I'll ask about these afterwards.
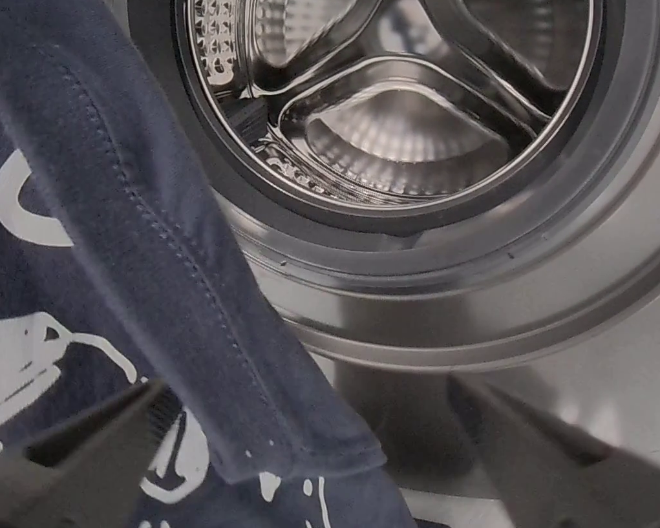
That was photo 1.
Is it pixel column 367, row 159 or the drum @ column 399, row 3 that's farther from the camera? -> pixel column 367, row 159
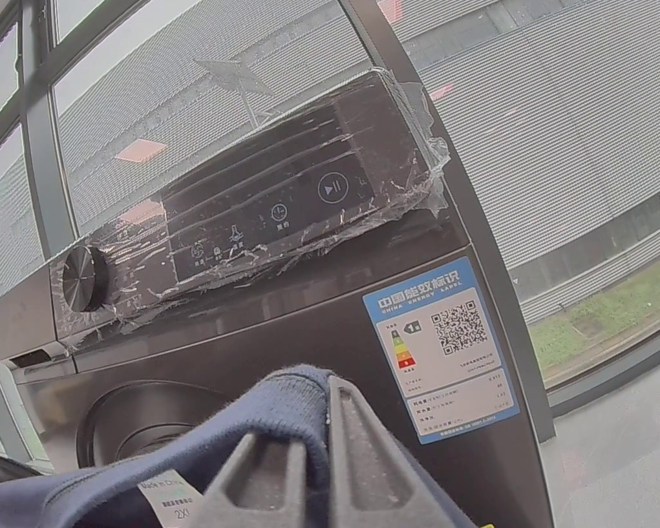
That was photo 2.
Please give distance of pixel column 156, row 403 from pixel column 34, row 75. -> 1859 mm
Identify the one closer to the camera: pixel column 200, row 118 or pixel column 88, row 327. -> pixel column 88, row 327
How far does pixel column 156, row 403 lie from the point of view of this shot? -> 278 mm
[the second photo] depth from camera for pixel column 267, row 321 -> 223 mm
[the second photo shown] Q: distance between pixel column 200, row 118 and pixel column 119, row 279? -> 994 mm
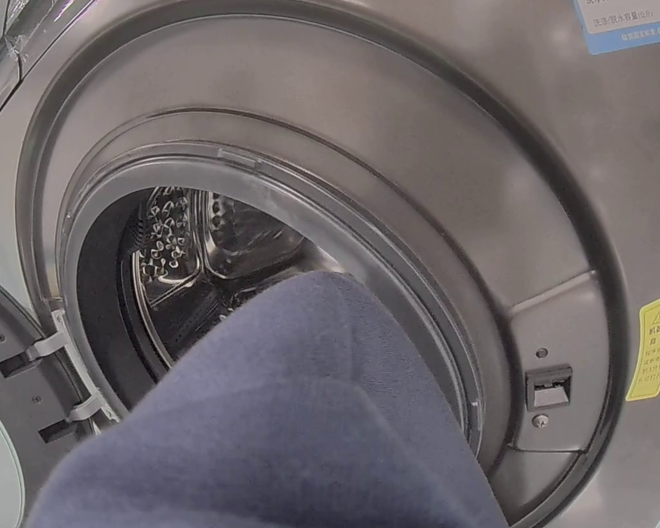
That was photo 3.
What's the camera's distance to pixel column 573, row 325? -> 125 mm
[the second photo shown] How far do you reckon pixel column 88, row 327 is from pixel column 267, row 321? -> 182 mm
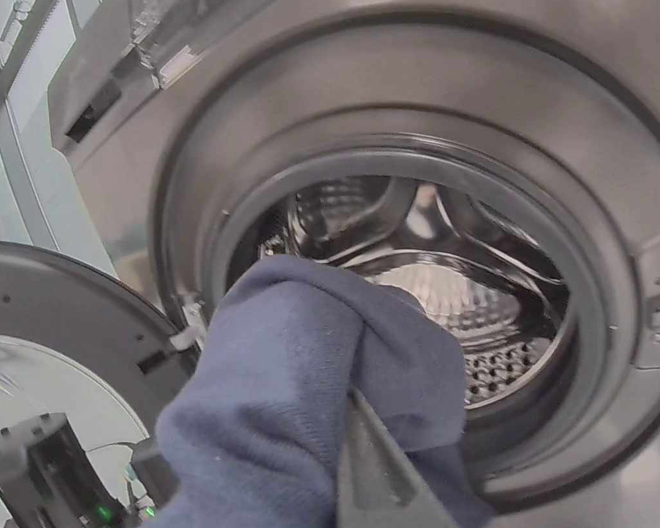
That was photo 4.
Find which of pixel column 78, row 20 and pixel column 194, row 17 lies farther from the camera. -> pixel column 78, row 20
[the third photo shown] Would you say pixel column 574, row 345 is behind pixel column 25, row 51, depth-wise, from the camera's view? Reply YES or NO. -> NO
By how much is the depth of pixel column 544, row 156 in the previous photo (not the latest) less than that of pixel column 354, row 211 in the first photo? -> 161 mm
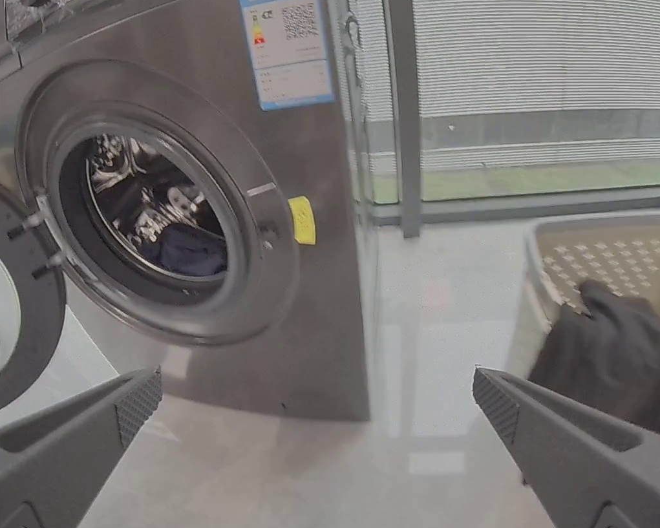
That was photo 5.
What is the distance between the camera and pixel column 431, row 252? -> 1037 mm
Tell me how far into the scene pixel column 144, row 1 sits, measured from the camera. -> 216 mm
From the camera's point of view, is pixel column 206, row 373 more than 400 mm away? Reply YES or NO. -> YES
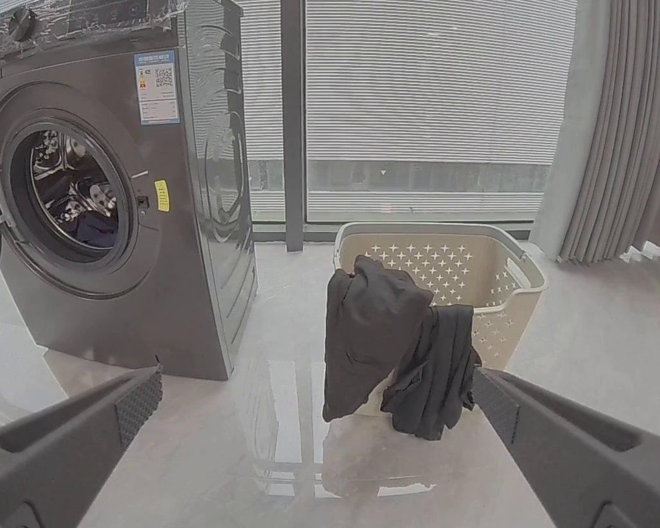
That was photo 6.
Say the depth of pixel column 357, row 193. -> 1330 mm
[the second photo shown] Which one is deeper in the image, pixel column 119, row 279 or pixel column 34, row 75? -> pixel column 34, row 75
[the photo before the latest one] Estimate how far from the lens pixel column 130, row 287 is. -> 507 mm
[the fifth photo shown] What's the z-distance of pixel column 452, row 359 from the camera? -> 734 mm
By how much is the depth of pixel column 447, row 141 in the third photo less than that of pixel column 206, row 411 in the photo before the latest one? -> 583 mm
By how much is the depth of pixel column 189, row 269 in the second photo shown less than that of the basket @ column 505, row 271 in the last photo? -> 468 mm
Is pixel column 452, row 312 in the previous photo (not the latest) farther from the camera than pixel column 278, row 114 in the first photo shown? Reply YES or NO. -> YES
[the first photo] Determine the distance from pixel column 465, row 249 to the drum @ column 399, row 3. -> 336 mm
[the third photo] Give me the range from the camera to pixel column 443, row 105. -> 107 mm
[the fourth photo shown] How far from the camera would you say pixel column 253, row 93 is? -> 195 mm
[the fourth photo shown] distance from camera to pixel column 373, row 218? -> 516 mm
